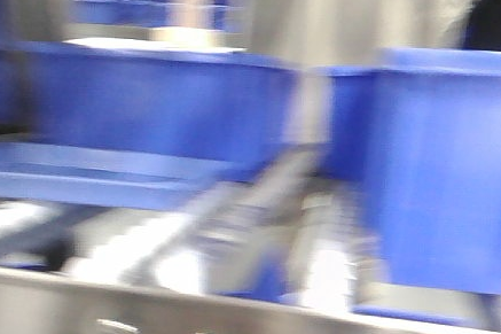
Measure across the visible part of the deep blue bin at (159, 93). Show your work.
Physical span ~ 13.5 cm
Edge pixels: (156, 151), (162, 52)
Span in the image = sqrt((162 - 156)**2 + (151 - 52)**2) = 99 px
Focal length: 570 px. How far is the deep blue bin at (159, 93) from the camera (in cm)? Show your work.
Distance = focal length * physical span / span in the image = 570 * 13.5 / 99 = 77.7 cm
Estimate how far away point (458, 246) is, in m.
0.411
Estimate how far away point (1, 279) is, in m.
0.338
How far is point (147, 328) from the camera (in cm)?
33.0
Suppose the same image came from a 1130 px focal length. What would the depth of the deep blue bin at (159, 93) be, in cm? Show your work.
Distance = focal length * physical span / span in the image = 1130 * 13.5 / 99 = 154.1 cm
